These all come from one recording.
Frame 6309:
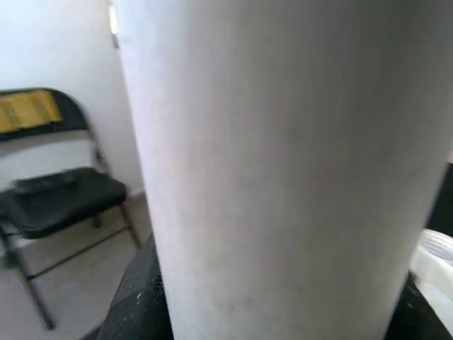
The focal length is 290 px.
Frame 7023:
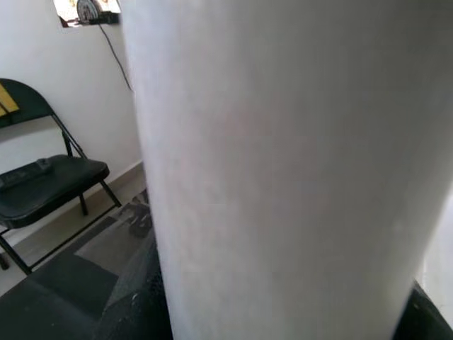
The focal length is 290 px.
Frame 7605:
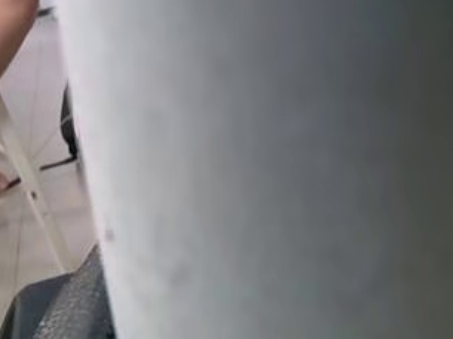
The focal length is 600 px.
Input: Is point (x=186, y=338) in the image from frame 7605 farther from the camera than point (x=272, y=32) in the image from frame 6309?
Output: yes
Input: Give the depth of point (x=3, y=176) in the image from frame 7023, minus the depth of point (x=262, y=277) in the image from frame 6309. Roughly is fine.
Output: 985 mm
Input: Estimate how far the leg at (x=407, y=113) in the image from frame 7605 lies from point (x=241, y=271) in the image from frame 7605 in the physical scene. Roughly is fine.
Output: 21 mm
